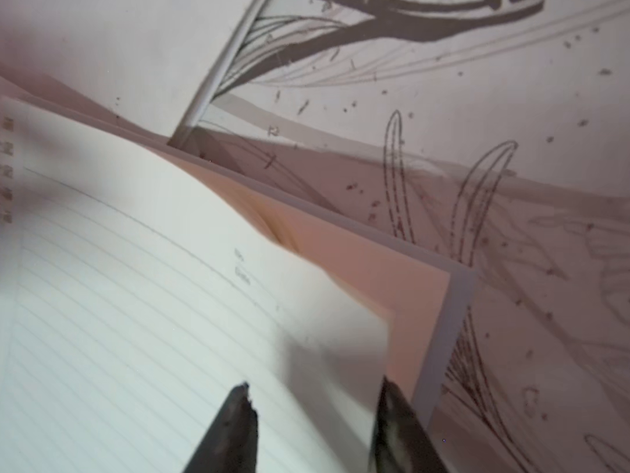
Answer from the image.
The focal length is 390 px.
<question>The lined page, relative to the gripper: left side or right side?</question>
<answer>left</answer>
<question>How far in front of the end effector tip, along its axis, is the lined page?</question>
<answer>38 mm</answer>
